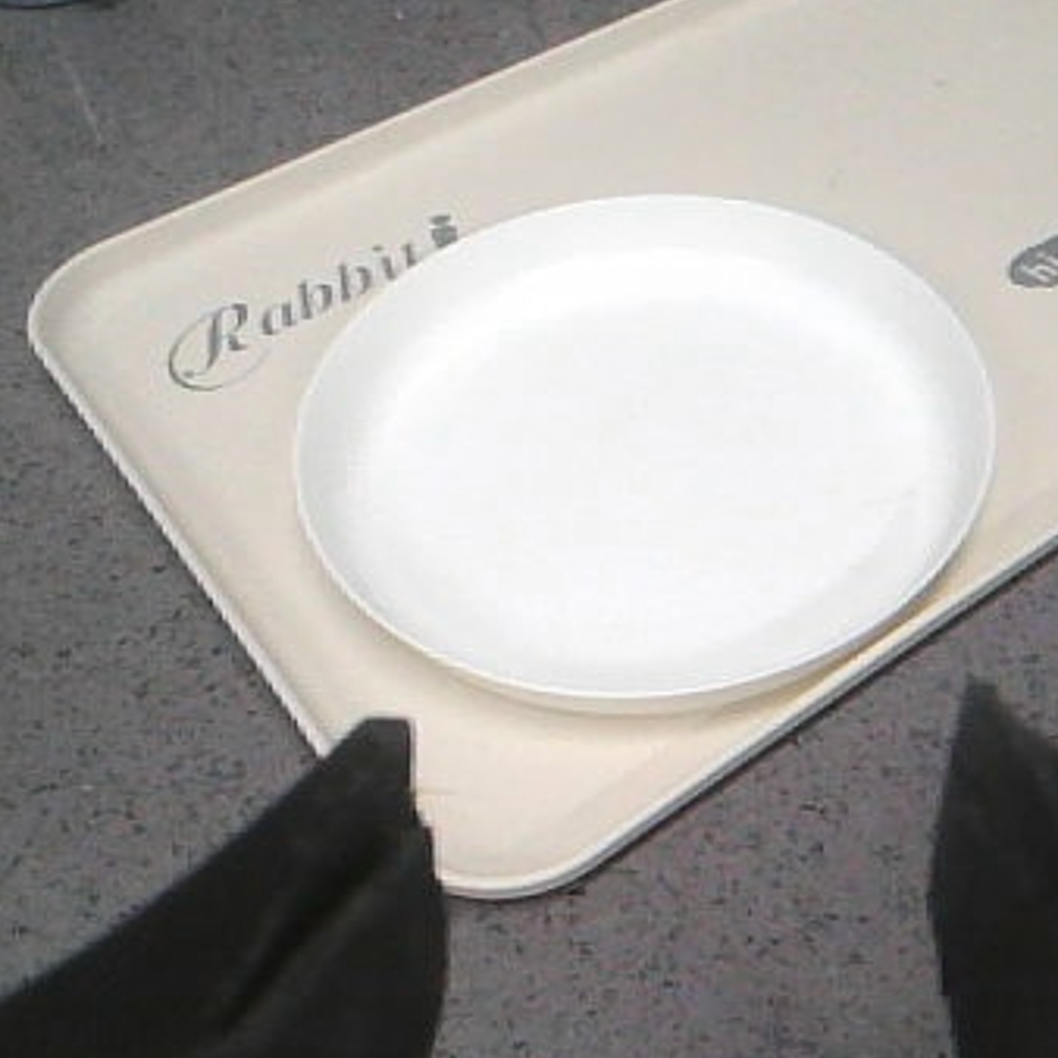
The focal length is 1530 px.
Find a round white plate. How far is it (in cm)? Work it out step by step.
Location: (646, 449)
Edges: (298, 453), (990, 453)
Size in pixels = 990 - 298 = 692 px
Physical size: about 17.9 cm
Distance = focal length * physical size / size in pixels = 1530 * 17.9 / 692 = 39.6 cm
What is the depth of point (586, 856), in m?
0.33
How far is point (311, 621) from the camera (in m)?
0.38
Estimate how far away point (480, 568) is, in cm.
38.9
